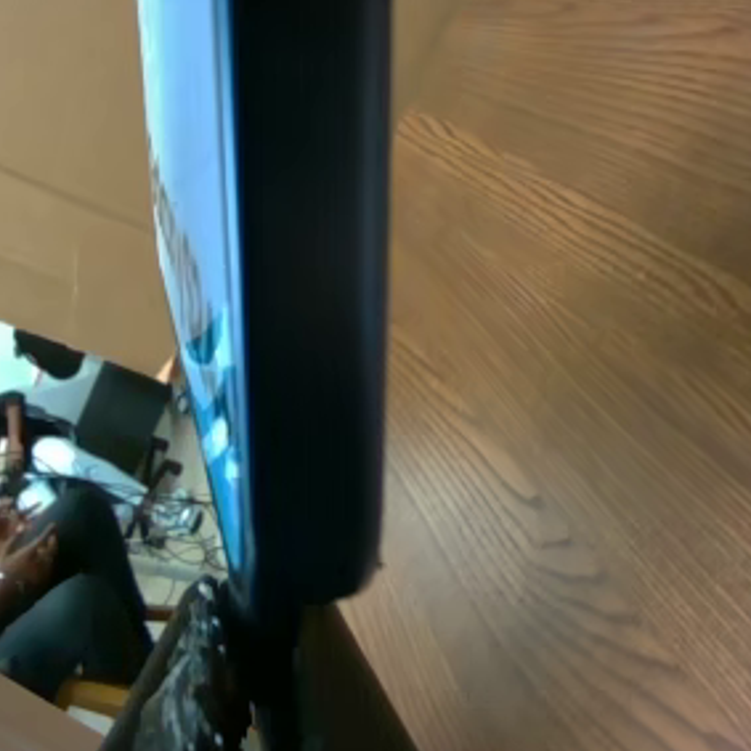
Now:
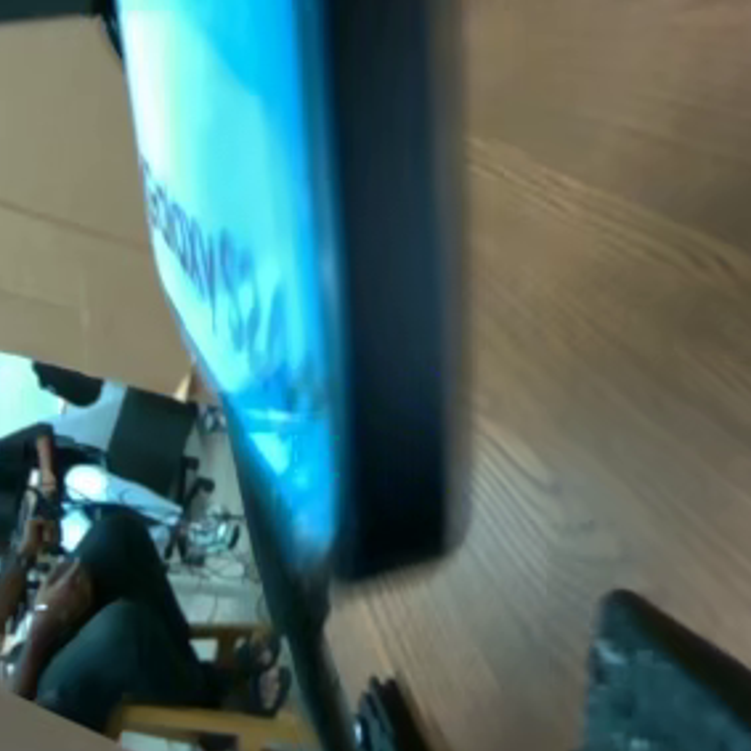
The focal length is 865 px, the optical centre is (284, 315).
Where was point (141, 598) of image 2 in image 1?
[101, 574]
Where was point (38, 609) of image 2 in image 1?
out of view
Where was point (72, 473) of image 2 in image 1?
[40, 444]
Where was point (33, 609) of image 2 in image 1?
out of view
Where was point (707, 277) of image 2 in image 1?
[707, 305]
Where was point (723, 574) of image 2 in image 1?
[698, 601]
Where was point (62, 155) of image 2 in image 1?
[65, 124]
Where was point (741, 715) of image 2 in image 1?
on the gripper
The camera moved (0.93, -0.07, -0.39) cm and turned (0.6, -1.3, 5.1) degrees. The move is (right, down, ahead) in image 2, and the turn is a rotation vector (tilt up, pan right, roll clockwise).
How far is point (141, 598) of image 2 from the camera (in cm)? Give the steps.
Match in image 1: (101, 574)
Lens distortion: small
Corrected for the turn = (101, 574) rotated by (-0.6, 1.3, -5.1) degrees = (145, 597)
Parallax in x = 145 - 141 = 4 px, too small to triangulate
Depth by eye: about 190.1 cm
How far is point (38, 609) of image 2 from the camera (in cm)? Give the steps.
Match in image 1: out of view, so can't triangulate
Depth by eye: about 191.9 cm
